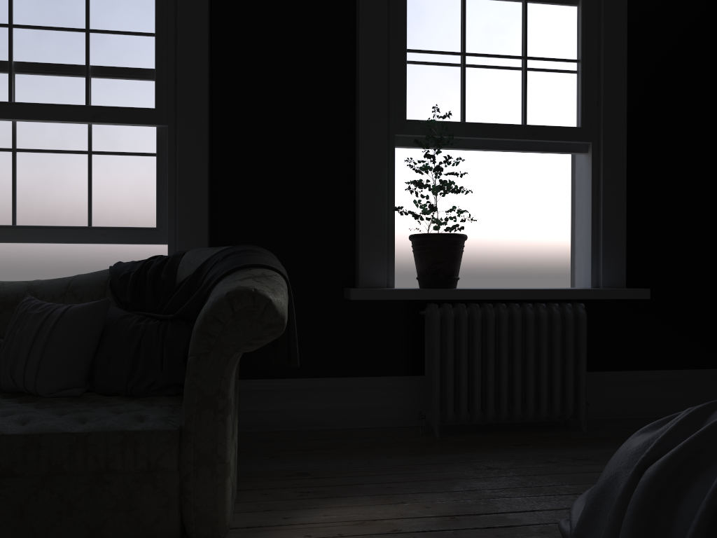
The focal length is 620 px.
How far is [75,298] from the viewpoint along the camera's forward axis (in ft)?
10.3

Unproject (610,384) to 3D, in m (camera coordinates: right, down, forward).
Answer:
(1.76, 0.72, 4.33)

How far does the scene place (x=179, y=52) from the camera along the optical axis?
3.75m

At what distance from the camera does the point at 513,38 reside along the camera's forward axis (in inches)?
163

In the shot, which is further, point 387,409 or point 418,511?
point 387,409

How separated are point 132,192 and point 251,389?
143 centimetres

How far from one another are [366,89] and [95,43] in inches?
65.1

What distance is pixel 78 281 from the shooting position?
323 centimetres

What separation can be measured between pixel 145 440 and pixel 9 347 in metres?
1.04

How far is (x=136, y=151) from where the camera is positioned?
382 cm

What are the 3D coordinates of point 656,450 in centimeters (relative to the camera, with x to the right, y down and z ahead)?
(81, 46, 168)

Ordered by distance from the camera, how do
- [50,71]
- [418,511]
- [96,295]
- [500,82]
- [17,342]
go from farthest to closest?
[500,82], [50,71], [96,295], [17,342], [418,511]

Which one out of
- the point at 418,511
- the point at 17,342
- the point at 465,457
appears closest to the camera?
the point at 418,511

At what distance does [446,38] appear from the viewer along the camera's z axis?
4069 mm

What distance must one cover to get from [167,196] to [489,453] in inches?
96.1

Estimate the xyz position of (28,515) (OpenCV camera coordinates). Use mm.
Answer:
(-1159, 823, 2179)

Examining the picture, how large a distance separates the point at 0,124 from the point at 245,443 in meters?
2.39

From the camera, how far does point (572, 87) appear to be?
13.8ft

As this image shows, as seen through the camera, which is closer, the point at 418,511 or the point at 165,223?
the point at 418,511

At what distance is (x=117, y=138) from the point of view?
3.80 metres

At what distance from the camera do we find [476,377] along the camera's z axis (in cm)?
381

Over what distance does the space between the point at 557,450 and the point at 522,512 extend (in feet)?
3.36

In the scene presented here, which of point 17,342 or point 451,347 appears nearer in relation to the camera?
point 17,342
